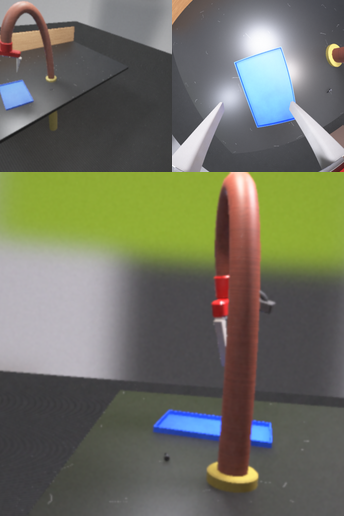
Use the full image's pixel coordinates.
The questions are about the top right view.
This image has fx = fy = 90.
which is deeper the tray at column 267, row 86 or the point at column 232, row 118
Answer in a sentence. Measured from the camera, the farther of the tray at column 267, row 86 and the point at column 232, row 118 is the point at column 232, row 118.
Please report the distance between the lens and the bolt at column 329, row 90. Answer in a sentence. Looking through the camera, the bolt at column 329, row 90 is about 27.6 cm away.
Does the point at column 272, row 30 fall at a range of less than 17 cm from the camera? Return a boolean. false
Does the point at column 245, row 165 appear closer to the camera than the point at column 221, row 85 in this picture? Return a boolean. false
